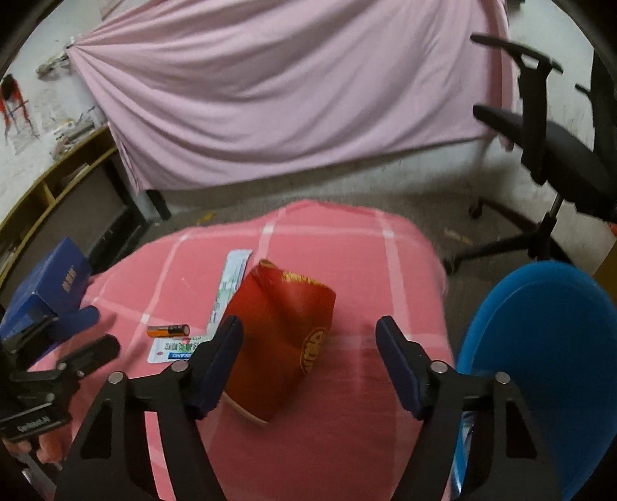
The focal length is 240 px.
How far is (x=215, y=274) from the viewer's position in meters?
0.187

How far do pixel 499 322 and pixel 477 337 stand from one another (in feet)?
0.182

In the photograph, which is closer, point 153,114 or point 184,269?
point 184,269

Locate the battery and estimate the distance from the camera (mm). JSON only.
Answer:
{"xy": [168, 329], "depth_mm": 153}

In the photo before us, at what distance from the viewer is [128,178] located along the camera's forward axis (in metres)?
1.070

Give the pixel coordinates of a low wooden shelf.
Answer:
[58, 185]

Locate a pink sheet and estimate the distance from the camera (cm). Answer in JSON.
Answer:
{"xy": [293, 88], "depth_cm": 66.7}

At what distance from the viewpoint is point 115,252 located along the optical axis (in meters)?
1.082

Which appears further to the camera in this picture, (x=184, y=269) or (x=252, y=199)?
(x=252, y=199)

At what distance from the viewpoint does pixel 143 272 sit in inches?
8.36

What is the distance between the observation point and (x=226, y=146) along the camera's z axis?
32.35 inches

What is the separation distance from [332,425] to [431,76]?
0.936 meters

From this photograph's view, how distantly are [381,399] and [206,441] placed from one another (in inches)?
3.84

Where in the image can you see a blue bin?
(540, 370)

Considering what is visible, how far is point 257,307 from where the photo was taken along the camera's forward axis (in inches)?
4.62

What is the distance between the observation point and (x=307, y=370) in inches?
4.37

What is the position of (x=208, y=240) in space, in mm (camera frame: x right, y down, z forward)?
(-96, -16, 218)

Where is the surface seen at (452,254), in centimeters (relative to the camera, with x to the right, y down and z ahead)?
(50.7, -0.7, 70.7)

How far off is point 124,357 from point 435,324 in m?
0.238

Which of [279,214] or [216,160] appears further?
[216,160]

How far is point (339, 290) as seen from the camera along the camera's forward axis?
15.3 cm
